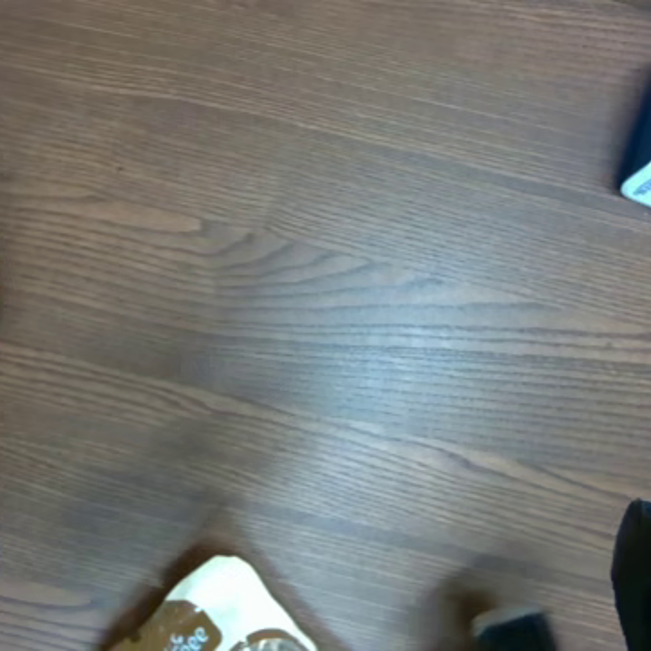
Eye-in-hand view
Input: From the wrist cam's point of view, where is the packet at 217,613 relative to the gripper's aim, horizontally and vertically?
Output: Left 53 mm / down 277 mm.
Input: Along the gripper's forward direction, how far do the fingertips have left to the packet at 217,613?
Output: Roughly 200 mm.
